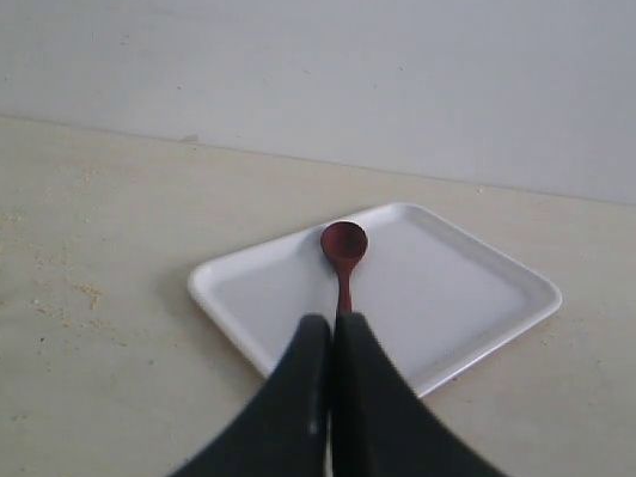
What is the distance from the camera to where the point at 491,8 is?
576 millimetres

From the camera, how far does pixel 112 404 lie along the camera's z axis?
0.37 meters

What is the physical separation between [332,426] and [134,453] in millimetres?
273

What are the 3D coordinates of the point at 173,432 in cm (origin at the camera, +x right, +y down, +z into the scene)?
(-8.3, 11.1, 35.3)

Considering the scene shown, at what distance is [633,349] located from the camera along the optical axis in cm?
45.9

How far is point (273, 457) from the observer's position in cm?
7.1

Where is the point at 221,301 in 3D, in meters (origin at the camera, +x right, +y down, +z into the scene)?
(-0.073, 0.048, 0.453)

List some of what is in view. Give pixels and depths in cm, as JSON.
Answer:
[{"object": "tray", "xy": [459, 283], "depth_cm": 50.8}, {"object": "spoon", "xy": [344, 249], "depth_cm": 51.8}]

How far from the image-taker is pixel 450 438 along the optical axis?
0.252 feet

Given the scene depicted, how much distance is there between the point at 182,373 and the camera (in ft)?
1.29

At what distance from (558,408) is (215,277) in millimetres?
266

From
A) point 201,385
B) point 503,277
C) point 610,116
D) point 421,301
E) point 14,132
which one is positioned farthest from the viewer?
point 14,132

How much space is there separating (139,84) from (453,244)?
39.9cm

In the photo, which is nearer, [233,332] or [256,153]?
[233,332]

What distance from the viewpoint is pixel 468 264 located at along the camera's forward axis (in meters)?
0.54

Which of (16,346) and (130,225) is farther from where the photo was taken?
(130,225)

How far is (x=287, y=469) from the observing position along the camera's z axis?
0.07 m

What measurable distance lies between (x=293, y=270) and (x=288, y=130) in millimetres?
240
